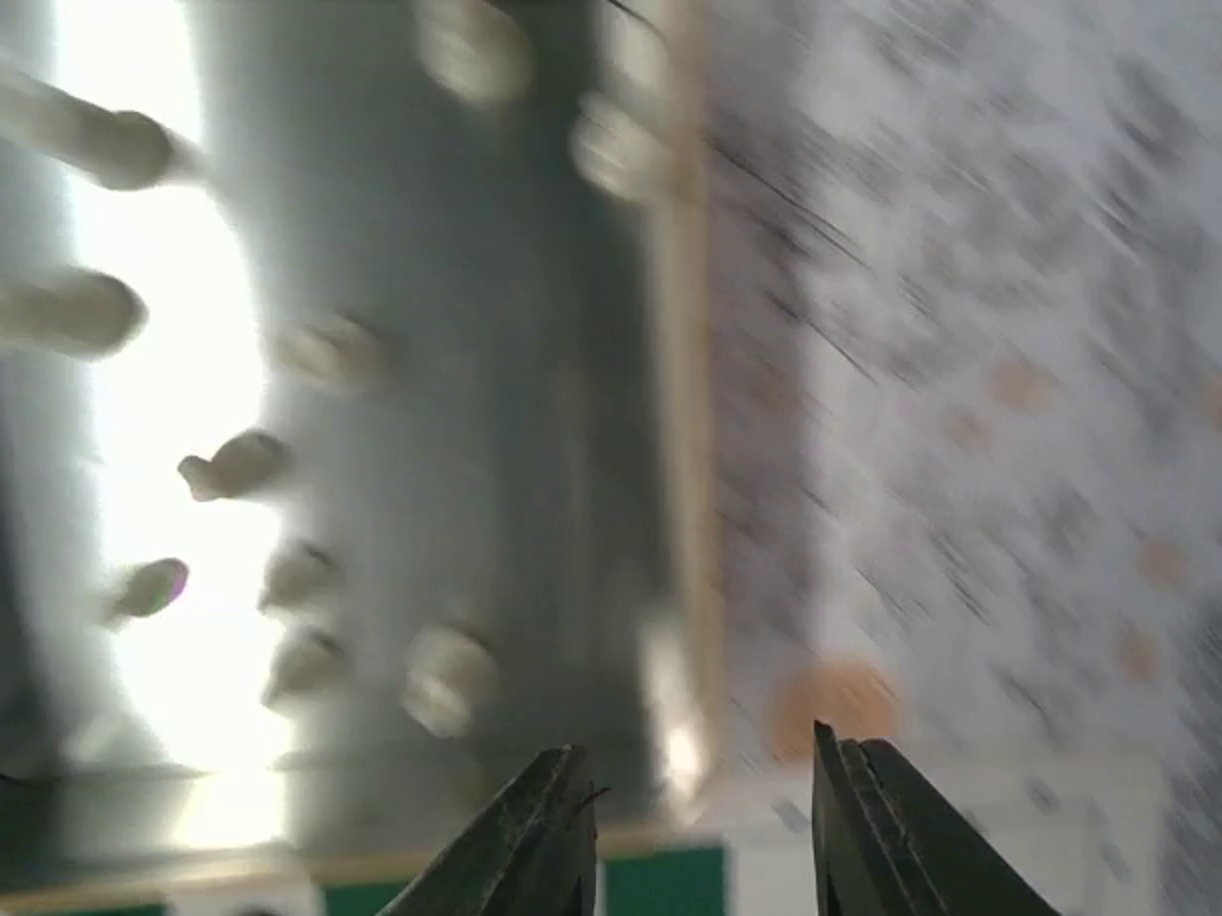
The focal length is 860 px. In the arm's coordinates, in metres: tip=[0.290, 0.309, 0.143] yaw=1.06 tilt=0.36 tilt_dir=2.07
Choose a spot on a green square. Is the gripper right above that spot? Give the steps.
Green square: at (663, 895)
Where the gripper would land: (633, 553)
Offset right in the image ≈ 0.005 m
Offset up in the image ≈ -0.098 m
Image right, in the arm's axes = (cos(yaw), sin(yaw)) = (cos(1.06), sin(1.06)) = (0.489, 0.872)
Image up, in the arm's axes = (-sin(yaw), cos(yaw)) = (-0.872, 0.489)
Move = offset right * image right + offset up * image up = 0.005 * (0.489, 0.872) + (-0.098) * (-0.872, 0.489) = (0.088, -0.044) m
Goal = tip + move = (0.290, 0.309) + (0.088, -0.044) = (0.378, 0.265) m
Distance to move = sqrt(0.088^2 + (-0.044)^2) = 0.098 m
Lined up (within 0.02 m)? 0.098 >= 0.02, so no
